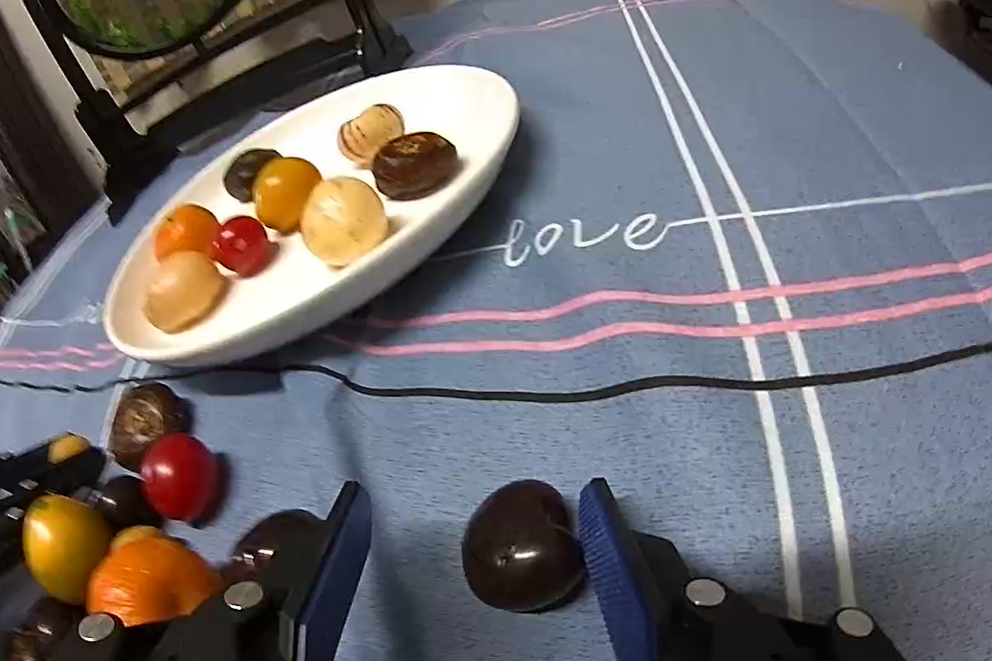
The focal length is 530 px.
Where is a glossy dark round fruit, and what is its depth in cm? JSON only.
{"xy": [524, 559], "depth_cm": 11.1}
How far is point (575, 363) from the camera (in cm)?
16.0
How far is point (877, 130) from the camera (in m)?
0.171
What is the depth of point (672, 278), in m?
0.165
